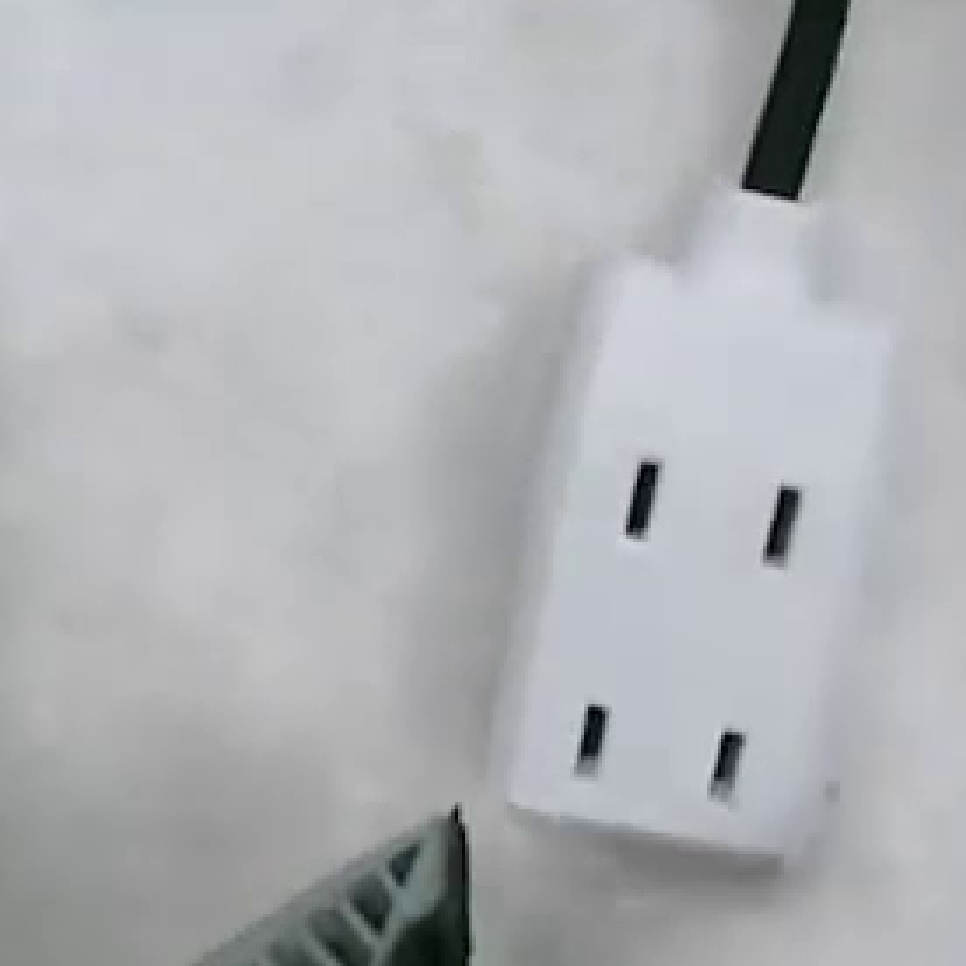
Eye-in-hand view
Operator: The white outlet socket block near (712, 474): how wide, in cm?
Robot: The breadth of the white outlet socket block near (712, 474) is about 3.1 centimetres.
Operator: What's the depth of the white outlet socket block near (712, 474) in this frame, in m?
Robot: In this image, the depth of the white outlet socket block near (712, 474) is roughly 0.148 metres.
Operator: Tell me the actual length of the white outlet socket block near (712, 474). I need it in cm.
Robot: In the real world, the longest dimension of the white outlet socket block near (712, 474) is about 6.3 centimetres.
